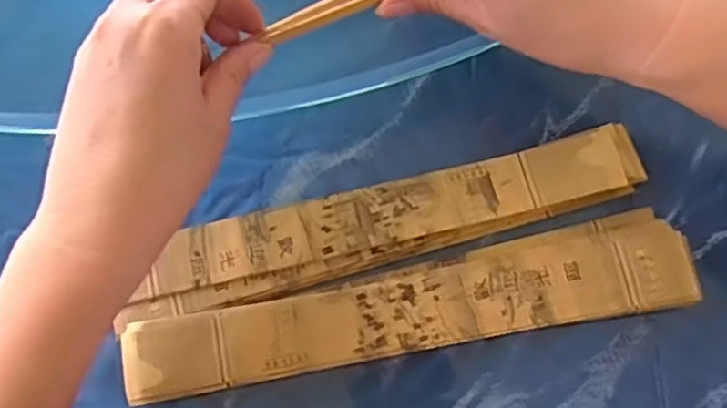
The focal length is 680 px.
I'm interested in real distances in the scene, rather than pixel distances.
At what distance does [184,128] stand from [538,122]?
189mm

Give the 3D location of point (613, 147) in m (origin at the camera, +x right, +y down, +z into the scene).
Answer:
(0.124, -0.028, 0.335)

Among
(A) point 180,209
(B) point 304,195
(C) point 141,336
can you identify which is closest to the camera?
(A) point 180,209

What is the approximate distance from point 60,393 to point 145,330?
0.071 metres

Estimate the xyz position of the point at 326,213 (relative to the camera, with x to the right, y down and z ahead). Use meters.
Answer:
(-0.018, 0.005, 0.335)

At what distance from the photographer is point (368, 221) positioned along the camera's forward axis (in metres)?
0.332

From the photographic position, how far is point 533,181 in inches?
13.28

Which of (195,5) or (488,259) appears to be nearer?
(195,5)

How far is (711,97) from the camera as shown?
26.9cm

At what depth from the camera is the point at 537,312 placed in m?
0.311

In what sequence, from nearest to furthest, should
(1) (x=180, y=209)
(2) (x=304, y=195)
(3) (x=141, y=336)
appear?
(1) (x=180, y=209) → (3) (x=141, y=336) → (2) (x=304, y=195)

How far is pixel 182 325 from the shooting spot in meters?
0.310

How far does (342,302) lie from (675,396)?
0.164 meters

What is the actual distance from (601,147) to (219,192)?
0.193 metres

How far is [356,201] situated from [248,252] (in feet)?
0.192

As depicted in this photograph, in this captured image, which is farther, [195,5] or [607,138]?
[607,138]

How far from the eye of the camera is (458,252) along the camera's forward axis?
0.336 m

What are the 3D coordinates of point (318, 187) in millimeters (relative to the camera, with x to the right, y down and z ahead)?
(-23, -9, 351)

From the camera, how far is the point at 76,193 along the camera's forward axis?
0.246 m

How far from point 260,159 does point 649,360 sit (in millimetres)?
215

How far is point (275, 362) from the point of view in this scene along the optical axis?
12.15 inches

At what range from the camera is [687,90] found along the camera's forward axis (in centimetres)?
27.2
